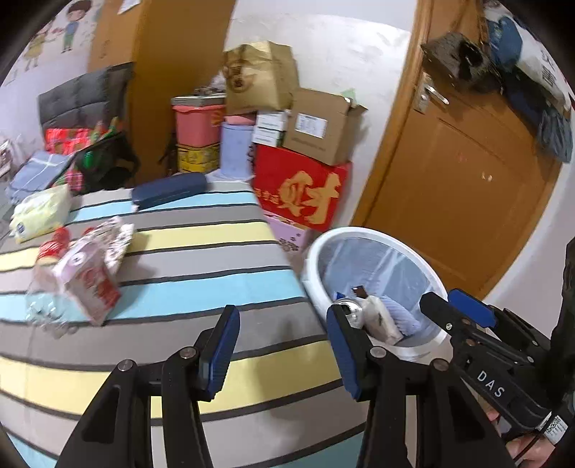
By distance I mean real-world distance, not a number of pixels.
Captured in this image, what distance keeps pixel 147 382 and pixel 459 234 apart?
1.09m

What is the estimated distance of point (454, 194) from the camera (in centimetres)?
69.3

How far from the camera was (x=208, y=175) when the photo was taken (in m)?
0.94

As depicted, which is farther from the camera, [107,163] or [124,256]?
[107,163]

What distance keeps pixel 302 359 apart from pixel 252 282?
101 millimetres

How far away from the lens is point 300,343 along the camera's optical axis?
0.650ft

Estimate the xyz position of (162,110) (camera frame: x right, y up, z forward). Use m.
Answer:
(-0.557, 0.644, 0.735)

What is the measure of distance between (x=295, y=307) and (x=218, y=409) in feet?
0.43

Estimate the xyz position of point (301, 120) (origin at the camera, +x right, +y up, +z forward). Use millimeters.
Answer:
(60, 493, 722)

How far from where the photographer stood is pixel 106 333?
0.498ft

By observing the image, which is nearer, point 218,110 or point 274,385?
point 274,385

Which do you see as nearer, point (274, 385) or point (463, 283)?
point (274, 385)

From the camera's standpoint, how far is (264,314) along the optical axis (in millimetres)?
216

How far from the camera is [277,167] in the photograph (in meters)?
0.87

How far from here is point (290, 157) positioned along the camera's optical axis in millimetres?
817

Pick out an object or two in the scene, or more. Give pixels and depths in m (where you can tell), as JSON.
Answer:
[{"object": "striped bed", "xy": [201, 266], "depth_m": 0.247}, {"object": "carton", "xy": [88, 284]}]

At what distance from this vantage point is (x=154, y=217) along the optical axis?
0.973 ft

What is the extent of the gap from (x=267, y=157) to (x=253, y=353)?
2.723 ft
